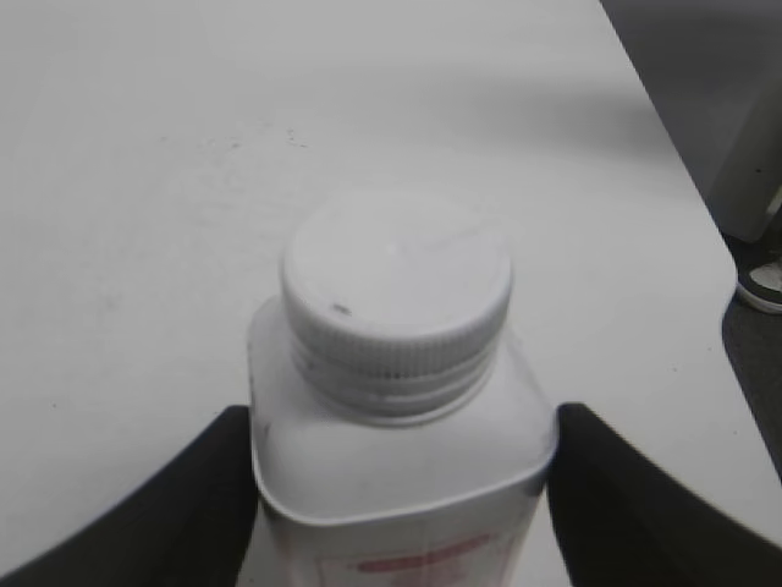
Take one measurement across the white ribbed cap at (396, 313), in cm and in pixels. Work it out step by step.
Real span ≈ 4.2 cm
Endpoints: (396, 192), (396, 420)
Span in pixels = 420 - 192 = 228 px
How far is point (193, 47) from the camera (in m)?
0.43
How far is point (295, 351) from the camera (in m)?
0.10
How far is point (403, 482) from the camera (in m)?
0.10
